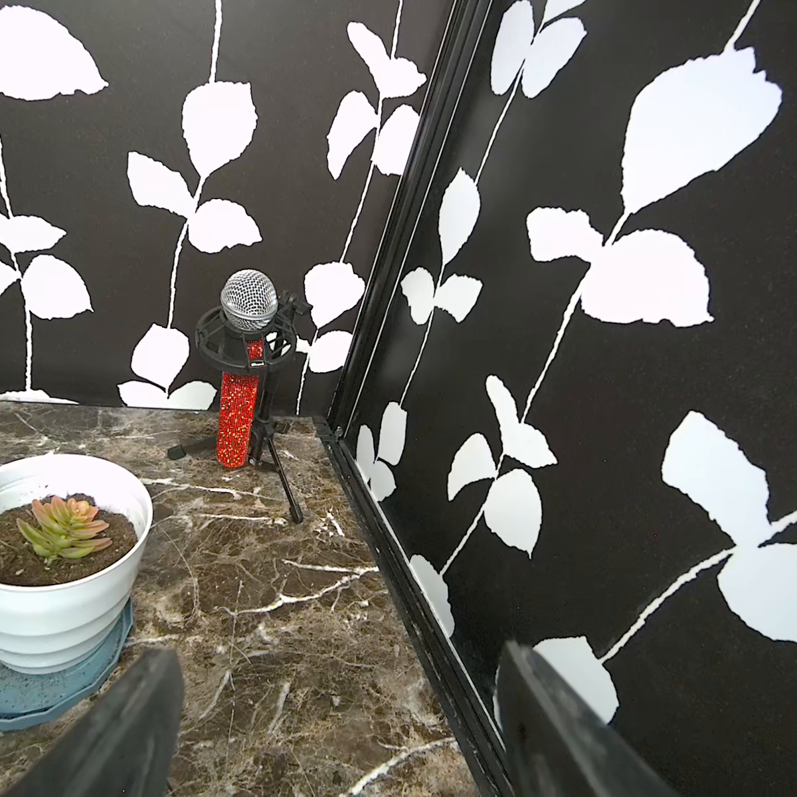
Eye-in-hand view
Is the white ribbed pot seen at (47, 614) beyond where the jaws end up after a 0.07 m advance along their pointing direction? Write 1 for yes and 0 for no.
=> 1
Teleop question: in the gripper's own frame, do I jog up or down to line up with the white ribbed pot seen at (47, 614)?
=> Shift down.
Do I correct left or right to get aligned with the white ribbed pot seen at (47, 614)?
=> Left, that's it.
